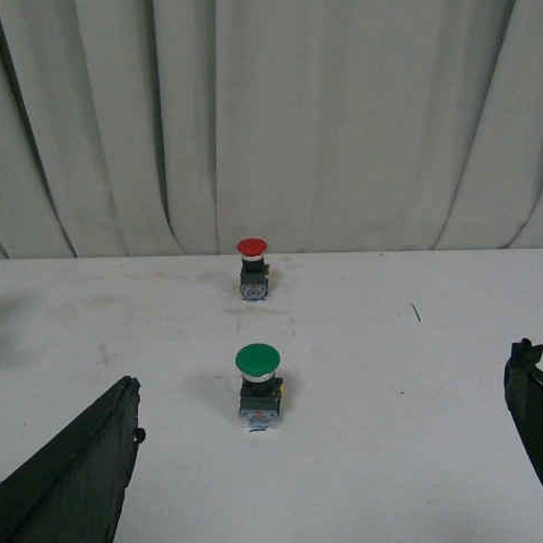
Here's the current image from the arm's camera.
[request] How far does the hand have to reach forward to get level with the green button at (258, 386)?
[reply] Approx. 213 mm.
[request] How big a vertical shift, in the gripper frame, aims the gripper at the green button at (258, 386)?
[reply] About 206 mm down.
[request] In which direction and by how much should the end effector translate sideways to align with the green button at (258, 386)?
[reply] I'd say 17 mm to the left.
